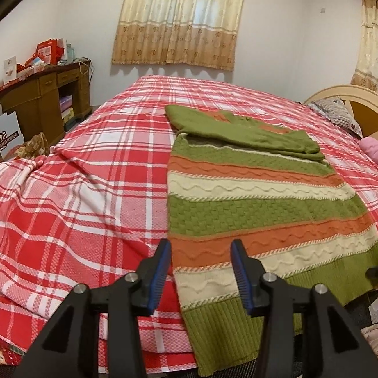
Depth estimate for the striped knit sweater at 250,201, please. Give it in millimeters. approx. 227 mm
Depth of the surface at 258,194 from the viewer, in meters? approx. 0.236 m
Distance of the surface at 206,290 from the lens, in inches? approx. 5.7 in
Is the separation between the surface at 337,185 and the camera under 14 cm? no
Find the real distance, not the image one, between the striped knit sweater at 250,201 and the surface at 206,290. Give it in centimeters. approx. 13.1 cm
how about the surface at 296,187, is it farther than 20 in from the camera no
